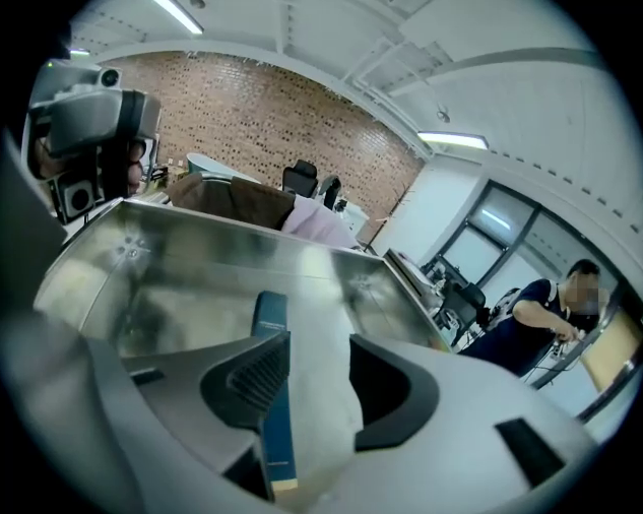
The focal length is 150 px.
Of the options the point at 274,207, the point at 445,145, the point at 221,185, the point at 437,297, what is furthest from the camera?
the point at 445,145

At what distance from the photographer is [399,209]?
10.248 feet

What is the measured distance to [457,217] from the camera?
6.676 ft

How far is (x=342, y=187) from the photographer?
3028 mm

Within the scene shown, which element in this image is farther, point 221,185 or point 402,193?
point 402,193

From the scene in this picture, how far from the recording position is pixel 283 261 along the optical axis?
0.235m

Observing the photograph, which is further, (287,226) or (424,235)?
(424,235)

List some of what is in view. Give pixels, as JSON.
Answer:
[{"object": "box", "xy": [276, 426]}]

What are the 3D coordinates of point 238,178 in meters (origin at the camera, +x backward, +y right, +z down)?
(-0.397, -0.250, -0.236)

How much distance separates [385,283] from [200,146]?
3.668m

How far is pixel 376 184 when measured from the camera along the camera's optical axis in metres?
3.045

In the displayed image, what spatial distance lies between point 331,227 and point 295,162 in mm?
2791

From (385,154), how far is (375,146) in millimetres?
282

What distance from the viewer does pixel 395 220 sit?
3.174m

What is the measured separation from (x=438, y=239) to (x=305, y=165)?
2.456 metres

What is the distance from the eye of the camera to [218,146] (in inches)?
84.87

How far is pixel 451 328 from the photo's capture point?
1061mm

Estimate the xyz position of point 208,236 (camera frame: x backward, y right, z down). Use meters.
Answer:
(-0.174, -0.148, -0.027)
